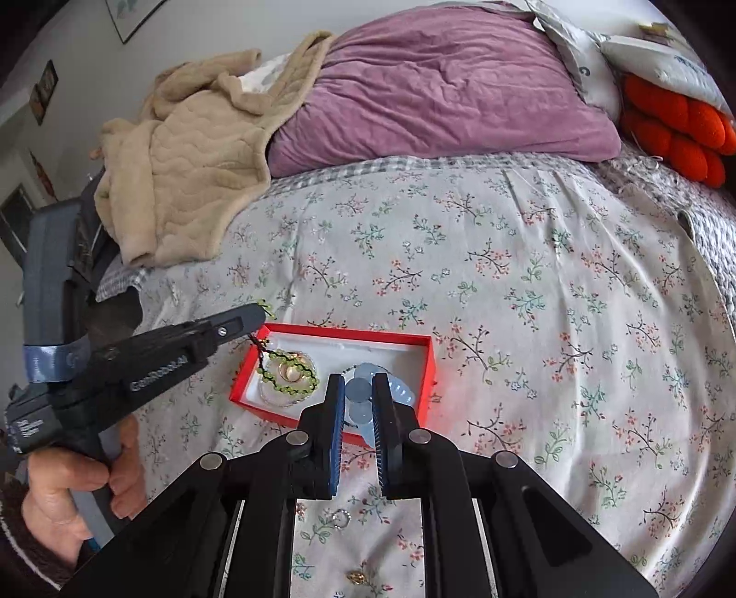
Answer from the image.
From the viewpoint of this photo, the spot at [386, 424] is 8.5 cm away.
From the lens, the spot at [236, 434] is about 27.6 cm away.
The estimated depth of the spot at [465, 118] from the camera is 43.0 cm.
The camera sees the spot at [227, 166] at a depth of 54.0 cm.
